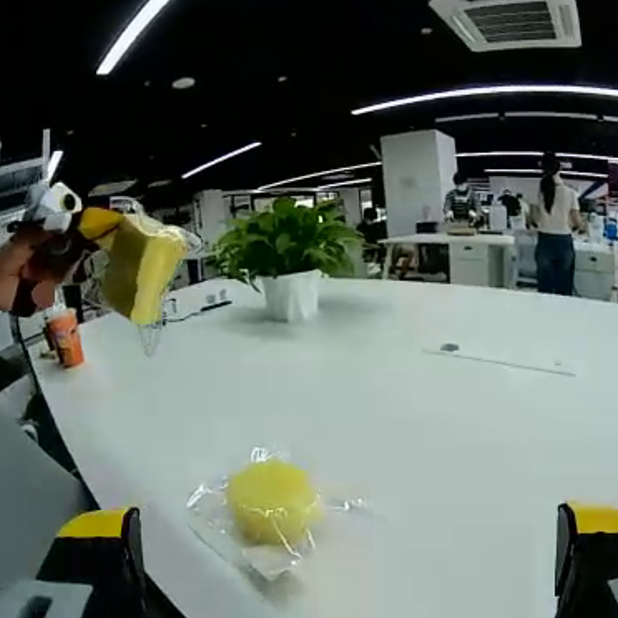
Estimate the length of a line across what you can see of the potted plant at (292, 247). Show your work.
Actual span ~ 29.5 cm
Edges: (257, 288), (332, 203)
Span in pixels = sqrt((332 - 257)**2 + (288 - 203)**2) = 113 px
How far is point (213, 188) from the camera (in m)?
5.63
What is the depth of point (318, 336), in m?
0.79
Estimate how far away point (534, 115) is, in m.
3.60
